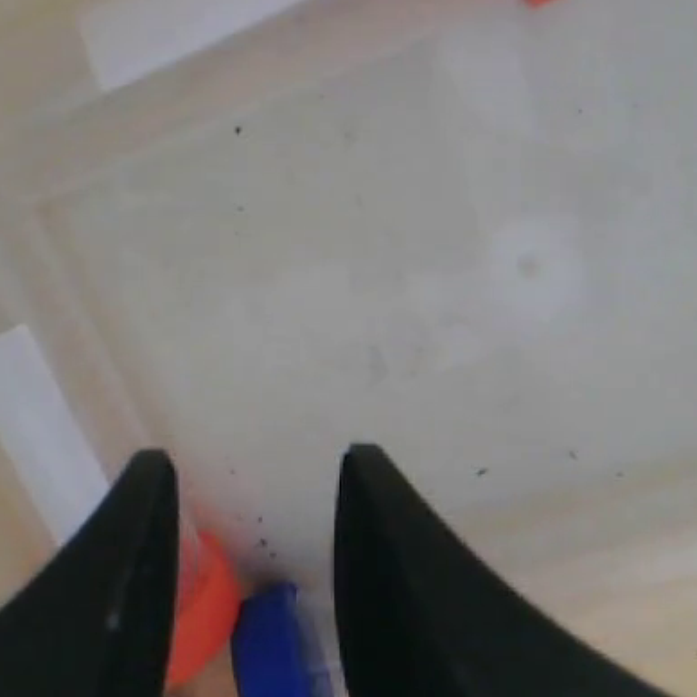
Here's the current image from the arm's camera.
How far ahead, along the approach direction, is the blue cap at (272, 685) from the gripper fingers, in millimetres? around 30 mm
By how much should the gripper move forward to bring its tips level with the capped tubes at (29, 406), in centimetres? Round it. around 4 cm
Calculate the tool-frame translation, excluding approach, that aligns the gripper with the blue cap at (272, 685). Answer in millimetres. 3 mm right; 59 mm down
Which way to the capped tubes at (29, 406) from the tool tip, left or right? left
